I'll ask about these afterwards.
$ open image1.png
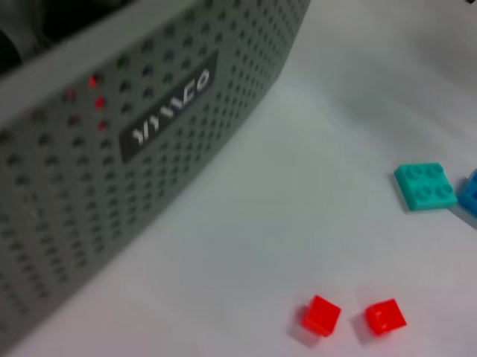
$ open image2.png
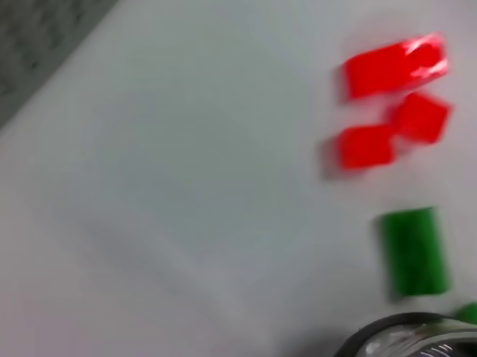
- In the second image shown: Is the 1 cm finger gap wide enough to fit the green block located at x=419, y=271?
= No
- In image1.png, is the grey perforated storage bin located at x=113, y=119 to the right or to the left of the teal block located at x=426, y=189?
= left
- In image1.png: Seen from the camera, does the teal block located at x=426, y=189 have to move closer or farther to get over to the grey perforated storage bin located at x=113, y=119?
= closer
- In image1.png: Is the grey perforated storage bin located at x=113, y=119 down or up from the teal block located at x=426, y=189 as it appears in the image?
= up
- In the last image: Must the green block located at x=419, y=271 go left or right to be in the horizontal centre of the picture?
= left
